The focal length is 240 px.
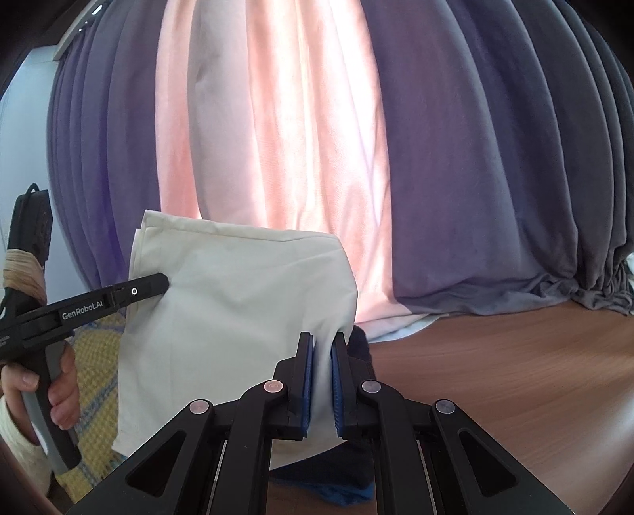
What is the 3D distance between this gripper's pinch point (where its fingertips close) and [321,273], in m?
0.06

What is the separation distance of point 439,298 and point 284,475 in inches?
16.88

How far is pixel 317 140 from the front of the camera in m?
0.29

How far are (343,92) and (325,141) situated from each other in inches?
2.84

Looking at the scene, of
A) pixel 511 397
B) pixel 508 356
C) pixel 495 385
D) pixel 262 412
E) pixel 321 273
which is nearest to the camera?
pixel 262 412

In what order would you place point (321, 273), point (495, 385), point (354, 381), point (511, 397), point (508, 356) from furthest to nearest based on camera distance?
point (508, 356) > point (495, 385) > point (511, 397) > point (321, 273) > point (354, 381)

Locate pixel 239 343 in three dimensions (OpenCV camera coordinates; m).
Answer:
(-0.053, 0.047, 0.151)

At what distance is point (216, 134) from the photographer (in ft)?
0.93

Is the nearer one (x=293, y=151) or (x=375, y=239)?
(x=293, y=151)

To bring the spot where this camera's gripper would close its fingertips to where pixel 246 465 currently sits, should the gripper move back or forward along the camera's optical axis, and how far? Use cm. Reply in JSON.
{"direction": "back", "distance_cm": 8.6}

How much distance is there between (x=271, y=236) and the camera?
0.20 m

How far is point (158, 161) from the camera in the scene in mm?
336

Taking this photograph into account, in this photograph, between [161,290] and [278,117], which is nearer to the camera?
[161,290]

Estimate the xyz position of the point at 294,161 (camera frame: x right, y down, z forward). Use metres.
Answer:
(-0.039, -0.166, 0.345)

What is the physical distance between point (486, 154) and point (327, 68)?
9.82 inches

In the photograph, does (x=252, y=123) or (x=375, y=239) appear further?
(x=375, y=239)

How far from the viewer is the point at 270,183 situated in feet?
1.20

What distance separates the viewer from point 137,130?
346 millimetres

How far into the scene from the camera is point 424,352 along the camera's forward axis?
40.6 centimetres

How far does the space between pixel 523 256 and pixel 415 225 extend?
27.3cm

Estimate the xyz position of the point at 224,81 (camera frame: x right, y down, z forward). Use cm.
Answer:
(-13.4, -26.9, 24.9)

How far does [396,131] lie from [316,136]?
0.15 m

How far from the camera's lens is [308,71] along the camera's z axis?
0.25m

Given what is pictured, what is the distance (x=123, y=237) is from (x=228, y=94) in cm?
41.4

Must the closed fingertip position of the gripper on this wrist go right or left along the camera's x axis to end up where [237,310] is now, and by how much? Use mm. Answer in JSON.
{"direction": "left", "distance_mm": 58}

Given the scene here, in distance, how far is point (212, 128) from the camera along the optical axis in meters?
0.28

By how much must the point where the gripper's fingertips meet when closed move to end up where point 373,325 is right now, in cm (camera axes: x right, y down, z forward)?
(10.5, 6.9, 34.2)
